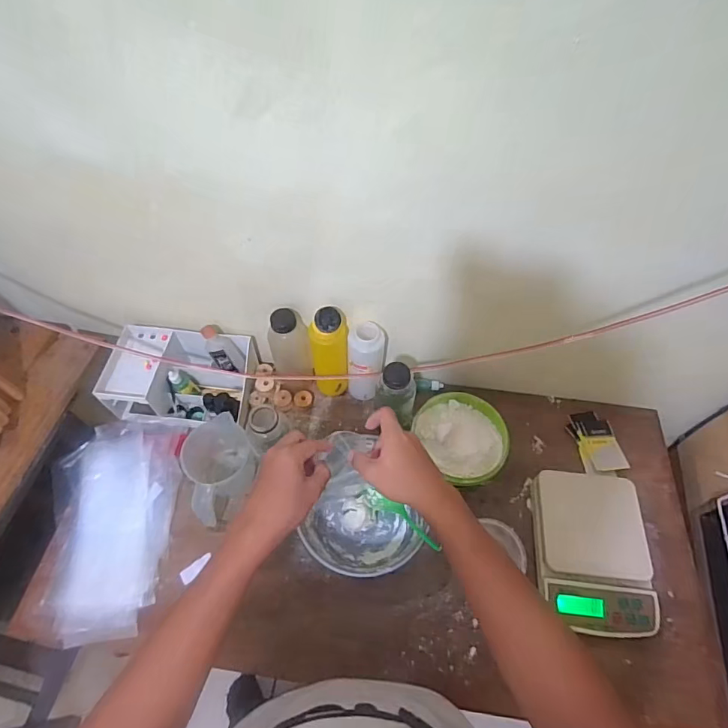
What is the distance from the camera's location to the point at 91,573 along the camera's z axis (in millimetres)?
675

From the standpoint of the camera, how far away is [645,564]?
65.0 centimetres

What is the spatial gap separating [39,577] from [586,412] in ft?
3.048

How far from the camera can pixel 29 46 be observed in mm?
464

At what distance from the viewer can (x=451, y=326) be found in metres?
0.750

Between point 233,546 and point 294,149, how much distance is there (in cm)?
42.9

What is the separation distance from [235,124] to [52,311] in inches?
23.16

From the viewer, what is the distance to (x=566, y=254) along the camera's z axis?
647mm

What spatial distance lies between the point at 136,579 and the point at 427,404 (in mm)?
522

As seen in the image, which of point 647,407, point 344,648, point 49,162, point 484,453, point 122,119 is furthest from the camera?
point 647,407

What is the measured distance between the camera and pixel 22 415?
72.6 cm

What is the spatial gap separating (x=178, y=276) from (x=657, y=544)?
34.41 inches

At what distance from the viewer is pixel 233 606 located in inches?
15.79

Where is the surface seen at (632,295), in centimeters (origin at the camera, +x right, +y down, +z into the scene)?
(37.6, -9.6, 63.7)

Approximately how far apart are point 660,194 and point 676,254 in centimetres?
8.3

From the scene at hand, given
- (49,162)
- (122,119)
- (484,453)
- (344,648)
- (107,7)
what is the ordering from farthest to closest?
(484,453)
(344,648)
(49,162)
(122,119)
(107,7)

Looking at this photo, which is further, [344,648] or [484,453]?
[484,453]

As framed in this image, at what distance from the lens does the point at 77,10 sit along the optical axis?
1.425 ft

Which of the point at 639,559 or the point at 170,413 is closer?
the point at 639,559

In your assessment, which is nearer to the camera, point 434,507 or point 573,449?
point 434,507

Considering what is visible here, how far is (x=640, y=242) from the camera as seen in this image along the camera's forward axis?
2.037 feet

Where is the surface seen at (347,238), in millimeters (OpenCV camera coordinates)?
(-23, -171, 619)

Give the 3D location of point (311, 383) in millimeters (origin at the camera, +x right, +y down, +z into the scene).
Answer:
(-99, 38, 864)
